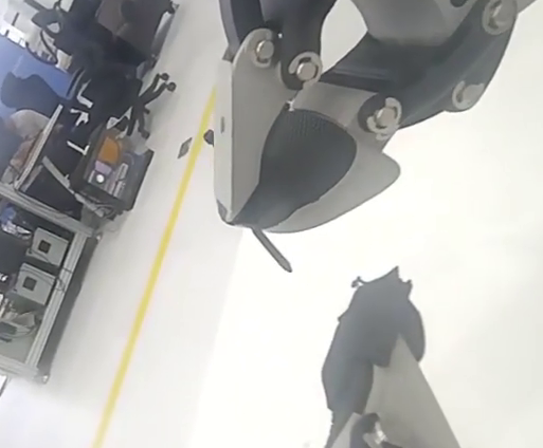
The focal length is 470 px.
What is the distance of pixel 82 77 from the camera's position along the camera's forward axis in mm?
3689

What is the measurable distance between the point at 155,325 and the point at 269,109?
6.978 ft

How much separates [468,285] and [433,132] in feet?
0.568

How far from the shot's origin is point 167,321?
2.092 meters

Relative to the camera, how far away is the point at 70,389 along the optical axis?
2.522 m

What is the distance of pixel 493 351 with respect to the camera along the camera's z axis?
1.268 ft

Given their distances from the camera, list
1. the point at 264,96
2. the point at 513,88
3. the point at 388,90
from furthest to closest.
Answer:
the point at 513,88, the point at 388,90, the point at 264,96

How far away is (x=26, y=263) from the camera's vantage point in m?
3.033

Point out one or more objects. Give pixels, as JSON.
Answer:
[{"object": "thin black zip tie", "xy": [271, 247]}]

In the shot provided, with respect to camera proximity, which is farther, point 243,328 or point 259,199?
point 243,328

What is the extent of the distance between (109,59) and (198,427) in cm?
388.2

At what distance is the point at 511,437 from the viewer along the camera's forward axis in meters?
0.350

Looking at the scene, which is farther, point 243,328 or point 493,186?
point 243,328

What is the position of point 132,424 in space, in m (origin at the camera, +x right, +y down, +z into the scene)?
(-0.597, 0.881, 1.912)

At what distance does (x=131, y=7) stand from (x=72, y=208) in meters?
1.991

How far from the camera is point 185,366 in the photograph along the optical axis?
183.6 cm

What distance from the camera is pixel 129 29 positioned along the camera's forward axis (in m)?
4.063

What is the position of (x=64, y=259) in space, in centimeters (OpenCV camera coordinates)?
(-149.4, 25.2, 314.2)
